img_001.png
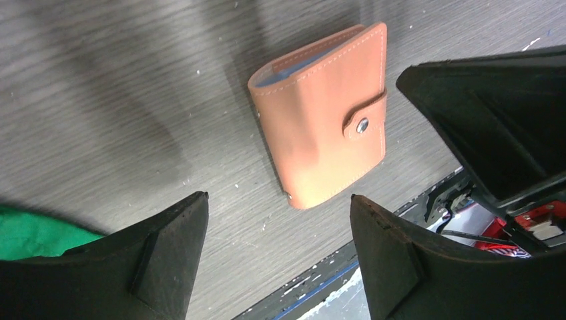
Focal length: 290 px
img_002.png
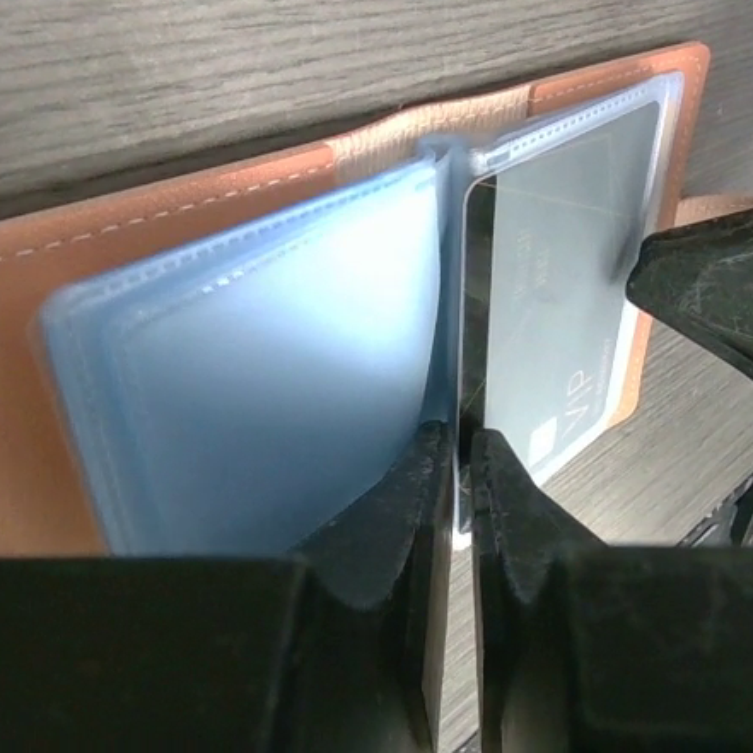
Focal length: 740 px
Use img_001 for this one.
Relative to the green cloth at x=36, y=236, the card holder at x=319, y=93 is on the right in the image.
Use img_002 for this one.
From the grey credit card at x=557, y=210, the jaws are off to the left as seen in the photo.
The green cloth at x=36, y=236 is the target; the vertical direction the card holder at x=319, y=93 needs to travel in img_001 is down.
